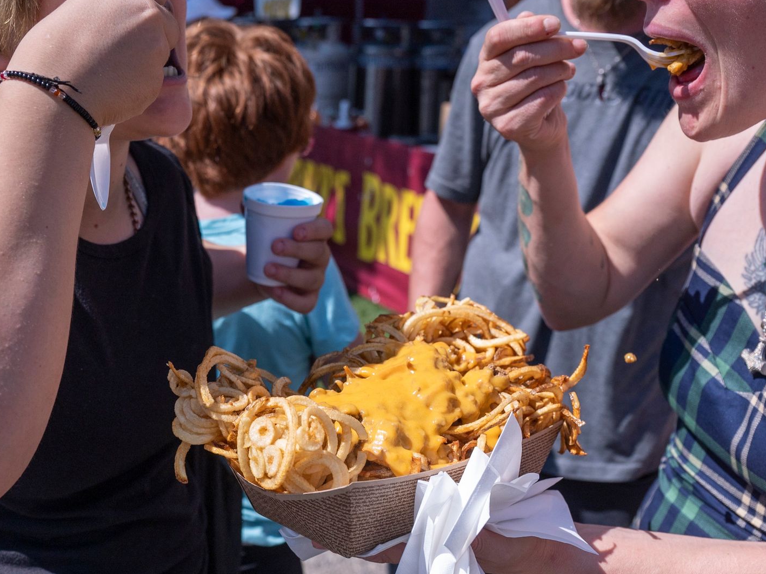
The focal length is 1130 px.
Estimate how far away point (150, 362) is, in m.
0.96
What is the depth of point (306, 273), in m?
1.09
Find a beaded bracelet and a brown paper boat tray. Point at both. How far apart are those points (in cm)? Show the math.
Beaded bracelet: at (51, 91), depth ≈ 71.6 cm
Brown paper boat tray: at (370, 501), depth ≈ 81.3 cm
Gap across the image ≈ 34.5 cm
Depth gap = 81.3 - 71.6 = 9.7 cm
Distance = sqrt(gap across the image^2 + depth gap^2) = sqrt(34.5^2 + 9.7^2) = 35.8 cm
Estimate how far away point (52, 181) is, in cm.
71.0
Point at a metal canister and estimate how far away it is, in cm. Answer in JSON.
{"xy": [436, 73], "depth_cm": 286.5}
